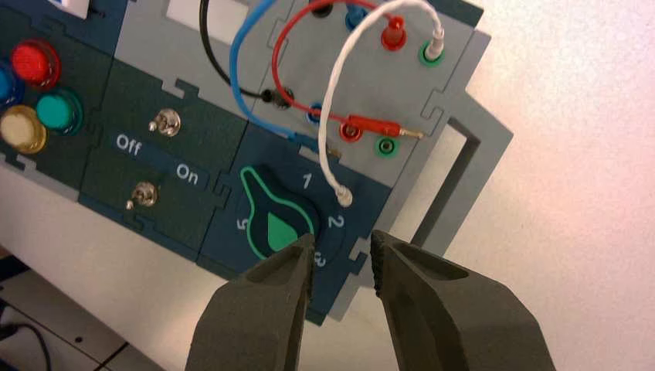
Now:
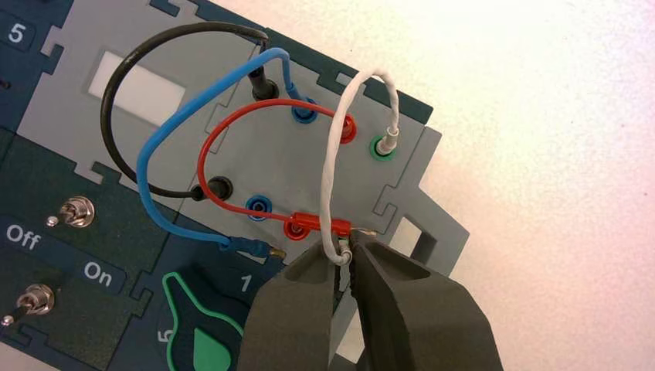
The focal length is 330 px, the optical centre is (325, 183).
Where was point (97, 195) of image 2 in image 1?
[181, 108]
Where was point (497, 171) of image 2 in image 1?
[551, 84]
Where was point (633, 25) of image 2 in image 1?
out of view
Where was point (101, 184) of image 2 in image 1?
[183, 98]
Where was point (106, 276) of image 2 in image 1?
[193, 176]
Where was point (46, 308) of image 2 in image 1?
[152, 201]
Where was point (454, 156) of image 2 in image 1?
[506, 69]
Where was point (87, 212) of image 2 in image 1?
[175, 122]
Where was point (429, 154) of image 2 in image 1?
[477, 58]
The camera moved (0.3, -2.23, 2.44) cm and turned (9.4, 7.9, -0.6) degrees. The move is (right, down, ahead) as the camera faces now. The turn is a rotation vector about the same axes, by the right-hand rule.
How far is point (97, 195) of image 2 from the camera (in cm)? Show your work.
Same point in image 1: (181, 108)
Lens distortion: small
Without the rotation = (181, 108) rotated by (-9.4, -7.9, 0.6) degrees = (128, 158)
Shift in y = 158 - 195 = -37 px
Pixels from centre = 158 - 183 = -25 px
Depth = (focal length * move down - pixels from centre * move ahead) / shift = (330 * (-2.23) - (-25) * 2.44) / (-37) = (-735.9 - (-61)) / (-37) = -674.9 / (-37) = 18.2 cm
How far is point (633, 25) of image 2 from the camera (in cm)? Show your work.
Same point in image 1: out of view, so can't triangulate
Depth by eye: about 25.7 cm
